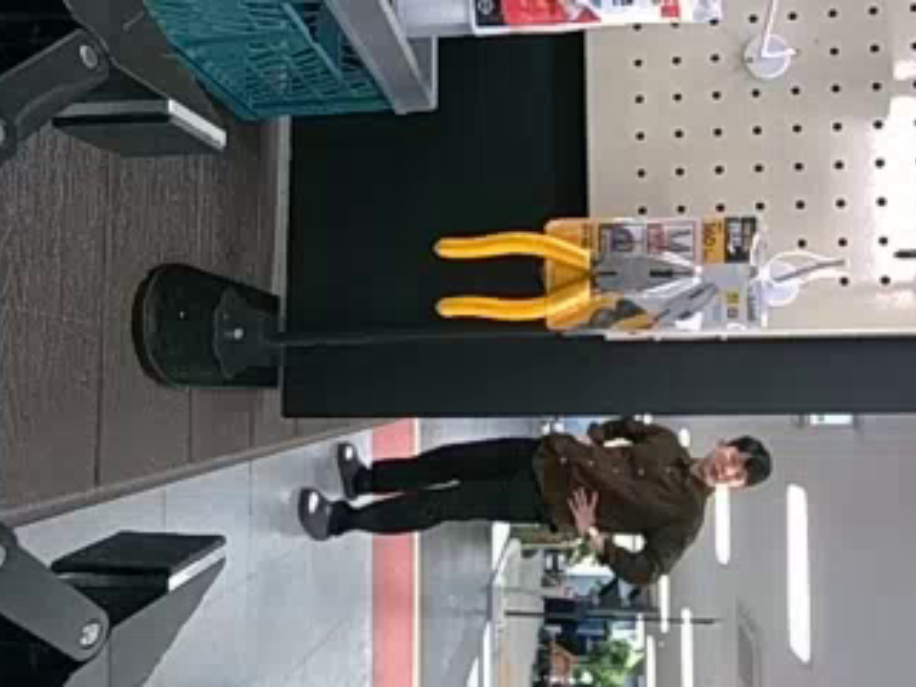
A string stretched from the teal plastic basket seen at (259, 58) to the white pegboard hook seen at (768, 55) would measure 14.4 inches.
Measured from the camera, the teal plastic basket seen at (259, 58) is 16.4 inches away.
